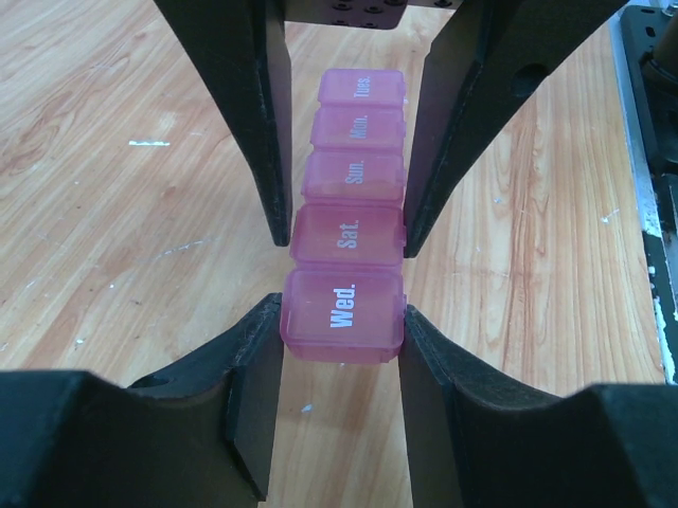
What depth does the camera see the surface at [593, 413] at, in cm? roughly 3.8 centimeters
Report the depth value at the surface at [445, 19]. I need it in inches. roughly 13.7 inches
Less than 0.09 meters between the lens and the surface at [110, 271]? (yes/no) no
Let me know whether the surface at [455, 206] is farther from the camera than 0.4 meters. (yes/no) no
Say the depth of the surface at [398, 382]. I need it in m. roughly 0.176 meters
